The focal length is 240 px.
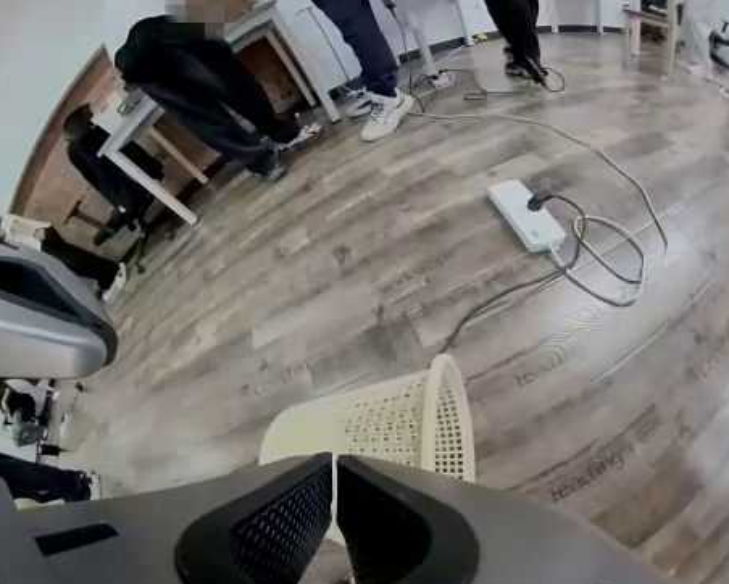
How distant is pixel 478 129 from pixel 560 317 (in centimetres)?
78.8

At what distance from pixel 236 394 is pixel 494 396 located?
0.608 m

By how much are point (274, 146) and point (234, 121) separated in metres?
0.311

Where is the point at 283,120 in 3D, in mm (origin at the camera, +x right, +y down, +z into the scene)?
(-406, -940, 1160)

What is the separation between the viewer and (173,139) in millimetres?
1526

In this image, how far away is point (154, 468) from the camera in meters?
0.506

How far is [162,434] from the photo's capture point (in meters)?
0.570

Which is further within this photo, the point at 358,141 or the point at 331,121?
the point at 331,121

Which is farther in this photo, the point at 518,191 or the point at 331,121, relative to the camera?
the point at 331,121

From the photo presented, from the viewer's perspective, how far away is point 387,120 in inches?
39.23

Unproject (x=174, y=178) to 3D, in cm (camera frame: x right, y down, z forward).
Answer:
(-159.3, -106.2, 169.7)

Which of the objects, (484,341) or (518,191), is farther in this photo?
(518,191)

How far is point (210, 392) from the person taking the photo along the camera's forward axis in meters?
0.592

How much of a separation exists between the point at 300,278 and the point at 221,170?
1804mm

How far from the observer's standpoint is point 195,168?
1704mm

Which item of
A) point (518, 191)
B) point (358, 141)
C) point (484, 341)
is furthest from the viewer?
point (358, 141)

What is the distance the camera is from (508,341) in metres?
0.416

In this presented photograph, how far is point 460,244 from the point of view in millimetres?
572

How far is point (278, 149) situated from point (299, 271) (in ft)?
3.207

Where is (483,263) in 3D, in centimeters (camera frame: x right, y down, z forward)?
(26.1, -6.7, 52.3)

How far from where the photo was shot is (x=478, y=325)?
1.487ft

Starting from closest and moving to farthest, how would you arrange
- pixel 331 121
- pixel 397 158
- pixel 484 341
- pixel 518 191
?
1. pixel 484 341
2. pixel 518 191
3. pixel 397 158
4. pixel 331 121

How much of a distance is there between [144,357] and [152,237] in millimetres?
1472
